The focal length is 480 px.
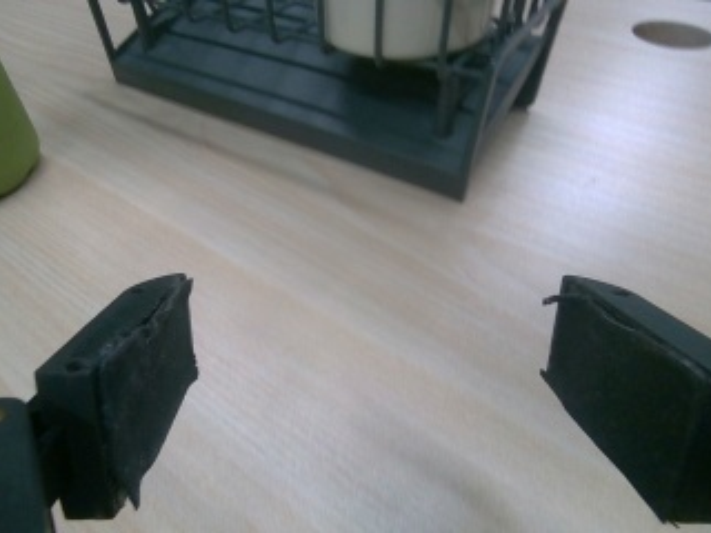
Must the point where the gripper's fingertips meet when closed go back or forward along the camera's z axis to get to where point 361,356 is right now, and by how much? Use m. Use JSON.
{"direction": "forward", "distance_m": 0.043}

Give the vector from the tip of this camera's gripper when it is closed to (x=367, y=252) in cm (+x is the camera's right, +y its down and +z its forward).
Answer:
(0.3, -1.2, 7.6)

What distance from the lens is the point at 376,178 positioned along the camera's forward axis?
0.221 meters

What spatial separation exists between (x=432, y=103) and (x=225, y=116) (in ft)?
0.361

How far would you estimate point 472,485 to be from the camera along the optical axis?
0.424ft

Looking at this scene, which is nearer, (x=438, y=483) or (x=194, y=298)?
(x=438, y=483)

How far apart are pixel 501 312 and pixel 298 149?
0.416 ft

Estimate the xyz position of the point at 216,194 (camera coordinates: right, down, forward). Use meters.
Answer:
(-0.062, -0.032, 0.213)

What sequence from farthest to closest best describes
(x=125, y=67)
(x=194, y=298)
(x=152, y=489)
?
(x=125, y=67), (x=194, y=298), (x=152, y=489)

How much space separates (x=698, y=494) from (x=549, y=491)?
0.063 metres

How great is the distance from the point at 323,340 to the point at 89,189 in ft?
0.454

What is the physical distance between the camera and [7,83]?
0.666ft

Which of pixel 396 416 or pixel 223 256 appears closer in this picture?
pixel 396 416

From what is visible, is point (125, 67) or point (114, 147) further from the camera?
point (125, 67)

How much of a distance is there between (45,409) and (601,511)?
0.423 ft

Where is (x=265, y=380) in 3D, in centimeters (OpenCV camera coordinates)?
(-2.8, 3.6, 14.9)

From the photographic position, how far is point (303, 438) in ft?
0.447

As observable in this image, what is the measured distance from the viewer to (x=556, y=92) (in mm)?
280

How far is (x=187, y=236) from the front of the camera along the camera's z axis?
194 mm

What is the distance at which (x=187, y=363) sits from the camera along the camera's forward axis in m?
0.095

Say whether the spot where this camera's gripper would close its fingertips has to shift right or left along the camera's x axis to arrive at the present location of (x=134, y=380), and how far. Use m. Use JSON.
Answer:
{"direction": "left", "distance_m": 0.036}

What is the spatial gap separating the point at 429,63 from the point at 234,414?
0.152m

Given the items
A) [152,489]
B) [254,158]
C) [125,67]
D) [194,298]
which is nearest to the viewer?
[152,489]

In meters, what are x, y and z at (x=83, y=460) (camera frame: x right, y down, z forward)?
(-0.037, 0.027, 0.064)

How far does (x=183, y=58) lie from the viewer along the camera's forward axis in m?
0.268

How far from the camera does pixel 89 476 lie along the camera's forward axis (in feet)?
0.211

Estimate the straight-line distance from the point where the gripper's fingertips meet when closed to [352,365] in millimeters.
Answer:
48
